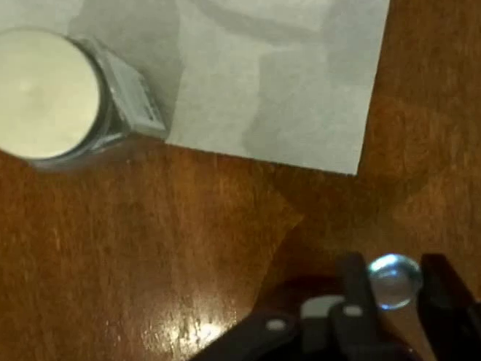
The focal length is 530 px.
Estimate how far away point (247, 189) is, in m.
0.289
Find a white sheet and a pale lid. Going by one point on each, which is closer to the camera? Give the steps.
White sheet: at (289, 107), depth ≈ 28.4 cm
Pale lid: at (33, 92), depth ≈ 17.3 cm
Depths: 17.3 < 28.4
Closer to the camera: pale lid
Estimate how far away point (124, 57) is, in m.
0.275
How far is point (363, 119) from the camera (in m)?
0.286
